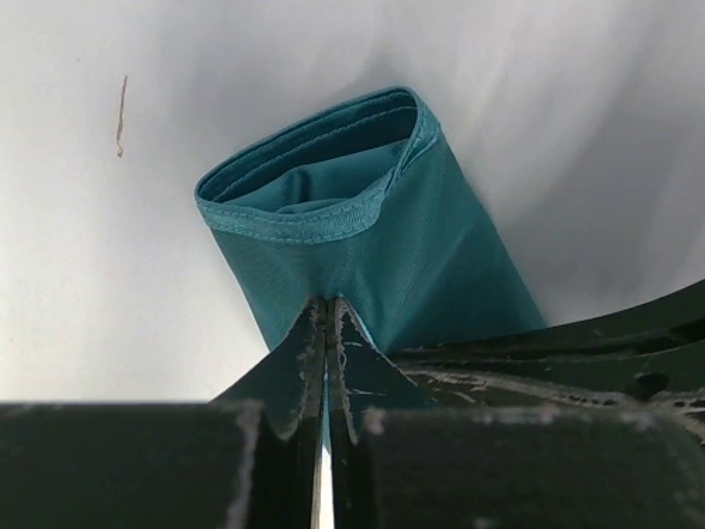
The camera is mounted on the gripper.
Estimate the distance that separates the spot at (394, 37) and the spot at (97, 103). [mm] ~93 mm
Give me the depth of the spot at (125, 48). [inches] ~6.2 in
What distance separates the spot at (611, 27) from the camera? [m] ~0.161 m
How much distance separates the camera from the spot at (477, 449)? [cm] ~3.3 cm
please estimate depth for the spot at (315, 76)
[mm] ~163 mm
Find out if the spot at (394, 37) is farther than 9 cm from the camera Yes
